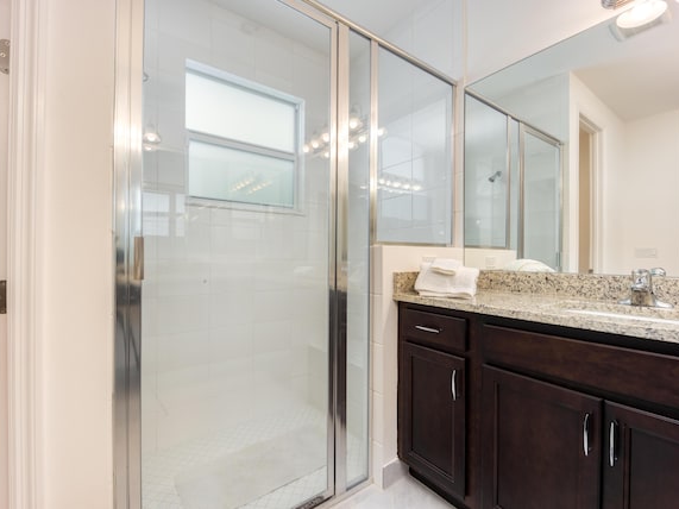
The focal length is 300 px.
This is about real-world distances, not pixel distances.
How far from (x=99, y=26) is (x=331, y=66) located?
3.18ft

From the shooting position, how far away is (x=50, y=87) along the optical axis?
31.6 inches

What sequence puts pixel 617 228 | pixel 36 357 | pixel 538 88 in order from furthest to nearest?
pixel 538 88 > pixel 617 228 > pixel 36 357

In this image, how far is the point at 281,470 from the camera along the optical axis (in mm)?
1510

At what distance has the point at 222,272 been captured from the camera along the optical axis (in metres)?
1.63

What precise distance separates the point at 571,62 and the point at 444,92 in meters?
0.65

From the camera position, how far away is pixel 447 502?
1.33 m

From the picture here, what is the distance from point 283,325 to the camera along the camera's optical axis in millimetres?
1805

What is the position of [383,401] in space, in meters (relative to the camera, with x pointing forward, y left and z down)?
(1.44, -0.21, 0.70)

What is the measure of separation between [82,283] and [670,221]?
209 centimetres

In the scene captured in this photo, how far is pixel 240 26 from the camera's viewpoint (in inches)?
66.9

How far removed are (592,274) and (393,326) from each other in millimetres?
908

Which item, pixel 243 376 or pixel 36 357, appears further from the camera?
pixel 243 376

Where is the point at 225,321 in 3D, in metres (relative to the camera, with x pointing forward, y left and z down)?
(1.69, 0.65, 0.38)

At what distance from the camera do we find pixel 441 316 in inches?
50.4

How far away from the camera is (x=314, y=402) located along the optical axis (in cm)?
166

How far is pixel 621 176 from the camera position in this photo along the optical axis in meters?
1.33

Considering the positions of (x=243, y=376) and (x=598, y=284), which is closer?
(x=598, y=284)

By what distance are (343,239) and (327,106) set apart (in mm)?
726

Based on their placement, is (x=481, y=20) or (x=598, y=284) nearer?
(x=598, y=284)

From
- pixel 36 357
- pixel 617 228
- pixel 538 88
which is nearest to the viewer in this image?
pixel 36 357

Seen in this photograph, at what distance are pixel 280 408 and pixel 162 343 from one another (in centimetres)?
80

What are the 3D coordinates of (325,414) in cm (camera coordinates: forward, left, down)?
(153, 8, 81)
